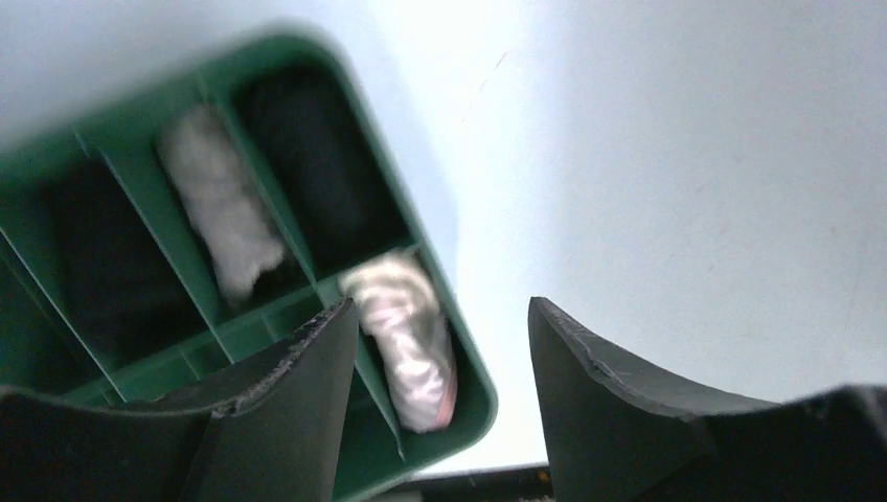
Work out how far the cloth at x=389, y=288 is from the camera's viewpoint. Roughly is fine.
Somewhere near 11in.
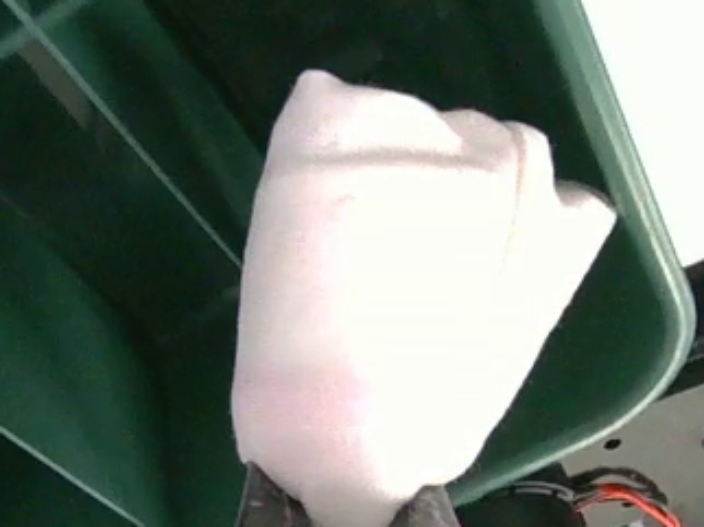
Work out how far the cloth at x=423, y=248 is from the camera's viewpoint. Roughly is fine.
Somewhere near 5in.
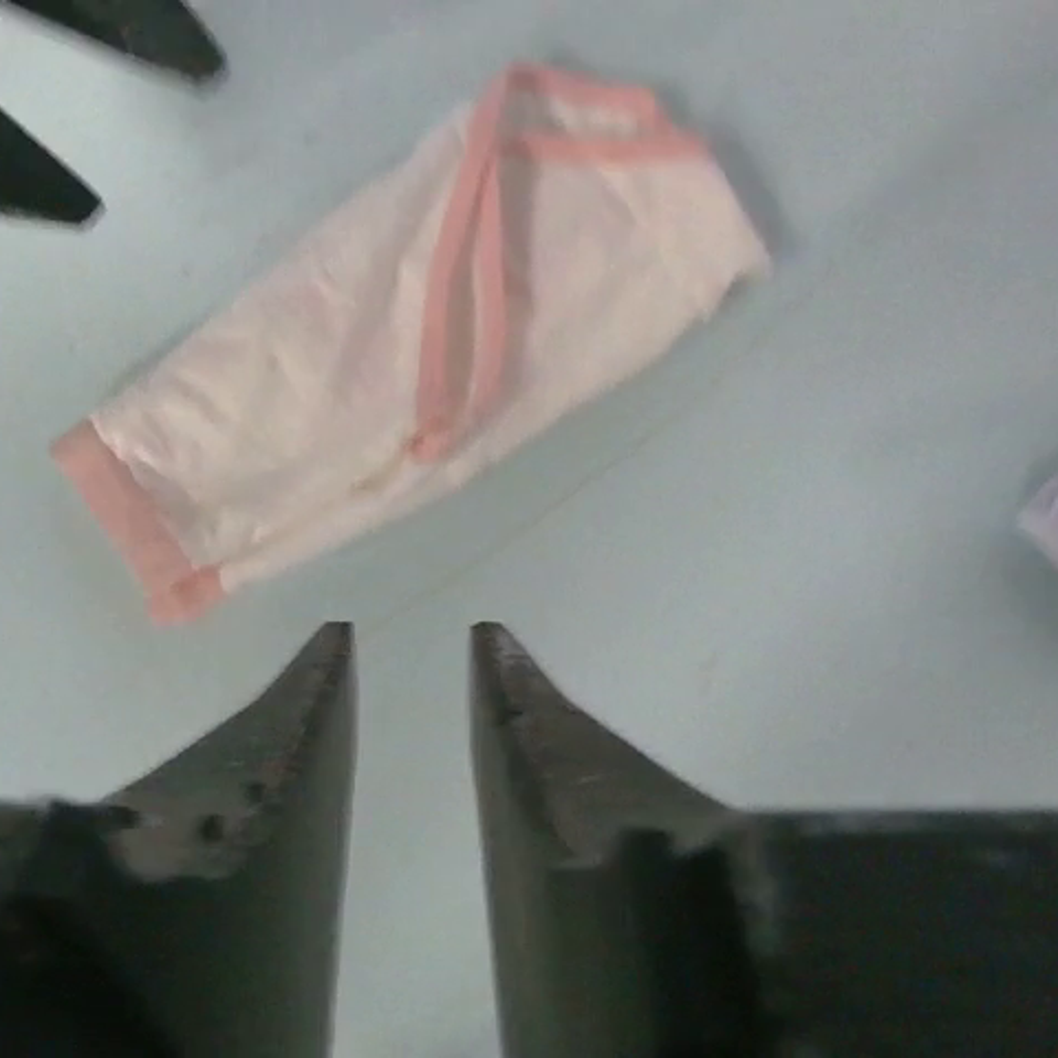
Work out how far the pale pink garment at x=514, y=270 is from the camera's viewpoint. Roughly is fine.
Somewhere near 12in.
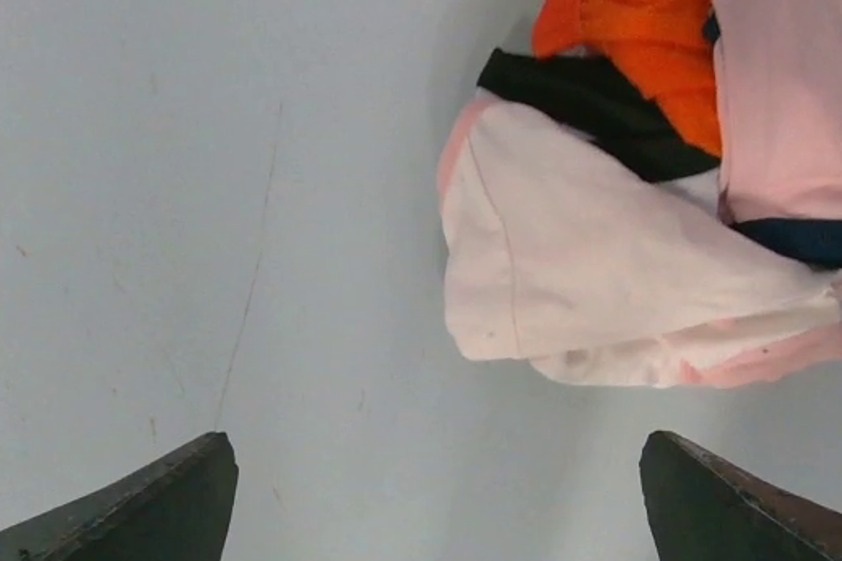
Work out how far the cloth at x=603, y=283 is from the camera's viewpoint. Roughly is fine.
Somewhere near 12in.
